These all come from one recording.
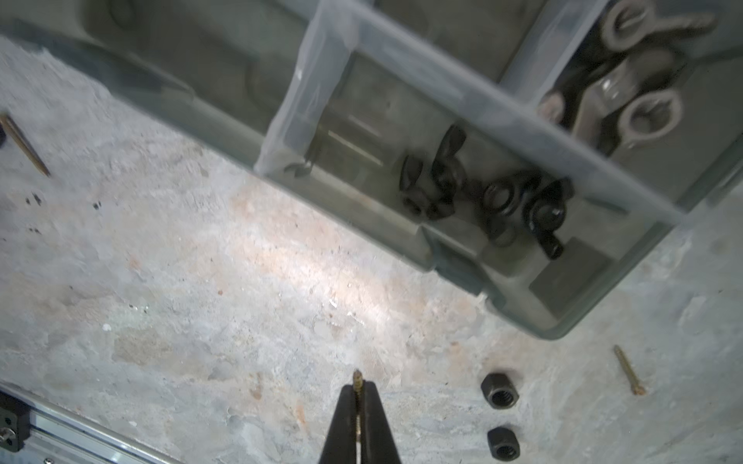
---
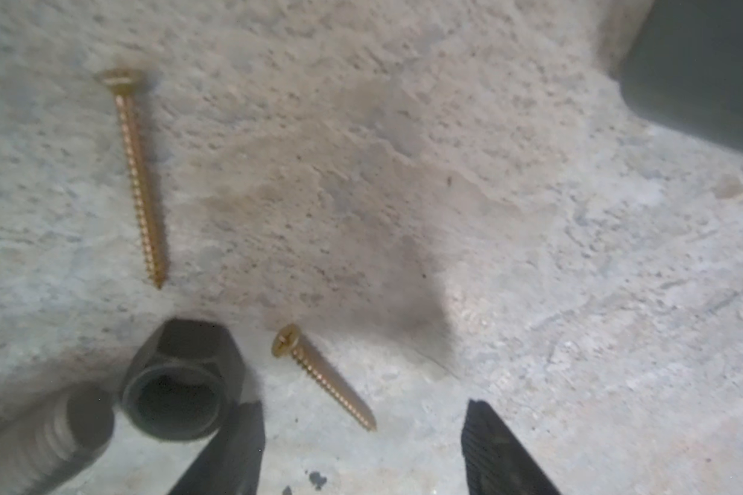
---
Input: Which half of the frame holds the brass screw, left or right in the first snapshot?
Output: Right.
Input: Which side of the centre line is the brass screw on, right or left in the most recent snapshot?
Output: Left.
